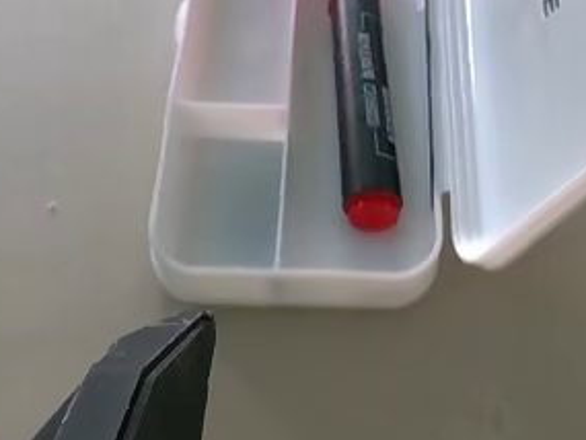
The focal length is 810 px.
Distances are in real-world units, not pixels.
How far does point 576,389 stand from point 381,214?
0.257 ft

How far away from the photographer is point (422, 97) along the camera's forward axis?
0.281m

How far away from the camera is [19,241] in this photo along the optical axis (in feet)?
0.858

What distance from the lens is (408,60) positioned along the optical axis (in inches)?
11.39

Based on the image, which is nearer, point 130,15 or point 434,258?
point 434,258

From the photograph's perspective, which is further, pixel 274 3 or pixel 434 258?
pixel 274 3

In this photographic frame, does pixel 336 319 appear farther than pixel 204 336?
Yes

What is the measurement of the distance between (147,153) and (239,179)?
0.036 metres

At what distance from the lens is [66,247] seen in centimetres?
26.0

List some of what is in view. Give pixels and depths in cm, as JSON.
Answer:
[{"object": "red-and-black marker", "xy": [367, 79], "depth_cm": 27.4}]

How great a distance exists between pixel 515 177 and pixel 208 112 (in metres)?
0.103

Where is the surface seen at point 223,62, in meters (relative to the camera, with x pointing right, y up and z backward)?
(-0.024, 0.055, -0.295)

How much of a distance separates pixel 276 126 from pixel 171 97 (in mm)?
35

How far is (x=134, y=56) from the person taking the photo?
0.303 meters

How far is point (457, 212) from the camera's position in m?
0.241

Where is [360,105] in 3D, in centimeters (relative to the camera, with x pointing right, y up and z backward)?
(2.2, 3.7, -26.8)

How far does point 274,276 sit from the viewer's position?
0.775ft

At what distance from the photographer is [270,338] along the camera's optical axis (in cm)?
24.0
